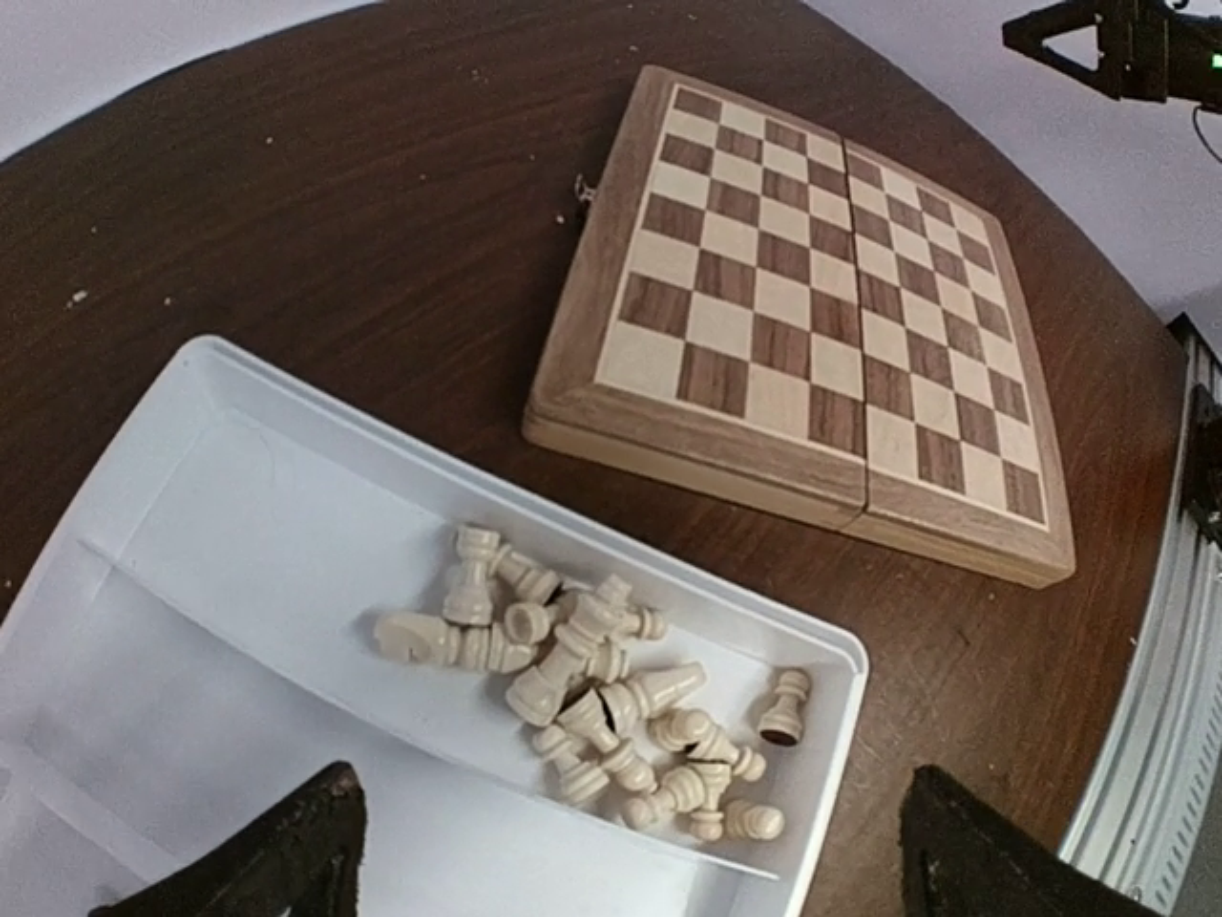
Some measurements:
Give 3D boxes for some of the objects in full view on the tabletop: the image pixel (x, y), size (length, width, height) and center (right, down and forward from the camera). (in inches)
1. wooden chess board: [760, 306], [11.0, 10.9, 1.0], [4.9, -3.5, 12.9] in

